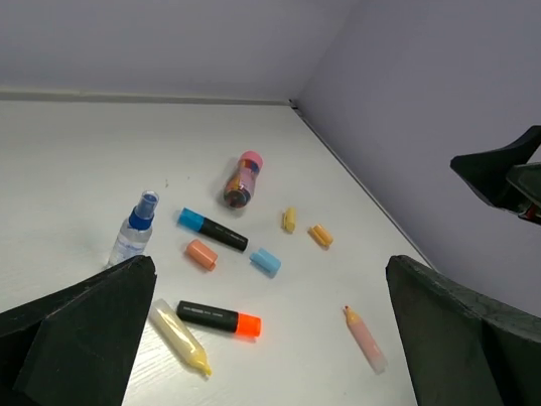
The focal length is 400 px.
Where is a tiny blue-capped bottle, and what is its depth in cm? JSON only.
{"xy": [135, 233], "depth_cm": 40.4}
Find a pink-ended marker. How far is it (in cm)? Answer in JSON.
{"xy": [357, 326], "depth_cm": 58.9}
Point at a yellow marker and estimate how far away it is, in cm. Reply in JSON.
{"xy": [171, 326], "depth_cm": 43.9}
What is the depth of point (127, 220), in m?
0.406
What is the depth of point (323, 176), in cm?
84.4
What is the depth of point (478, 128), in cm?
76.7
